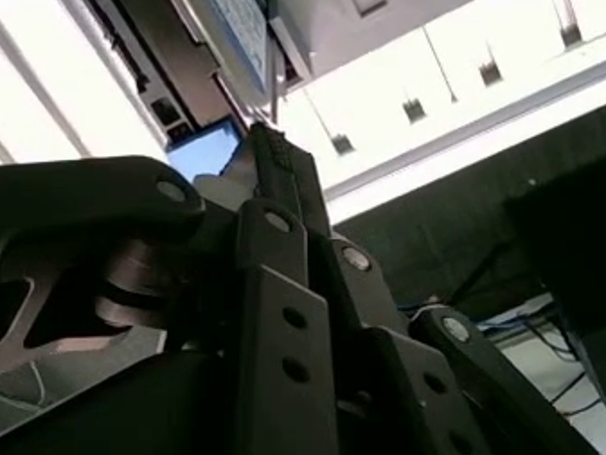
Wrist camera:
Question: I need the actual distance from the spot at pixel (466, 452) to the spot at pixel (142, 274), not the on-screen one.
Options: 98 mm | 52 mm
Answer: 52 mm

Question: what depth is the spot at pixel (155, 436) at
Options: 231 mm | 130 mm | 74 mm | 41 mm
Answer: 74 mm

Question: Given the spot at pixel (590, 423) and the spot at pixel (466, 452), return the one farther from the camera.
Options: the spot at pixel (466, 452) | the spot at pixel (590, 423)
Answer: the spot at pixel (590, 423)

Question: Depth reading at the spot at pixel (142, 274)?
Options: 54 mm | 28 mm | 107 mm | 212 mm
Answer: 107 mm

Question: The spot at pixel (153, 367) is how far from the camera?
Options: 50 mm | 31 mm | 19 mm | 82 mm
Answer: 82 mm

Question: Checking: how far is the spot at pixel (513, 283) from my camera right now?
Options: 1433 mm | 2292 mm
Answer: 1433 mm

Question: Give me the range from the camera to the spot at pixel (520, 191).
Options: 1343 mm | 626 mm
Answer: 1343 mm

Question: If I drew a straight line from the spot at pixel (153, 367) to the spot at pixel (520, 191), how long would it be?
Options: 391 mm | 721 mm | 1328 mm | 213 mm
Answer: 1328 mm

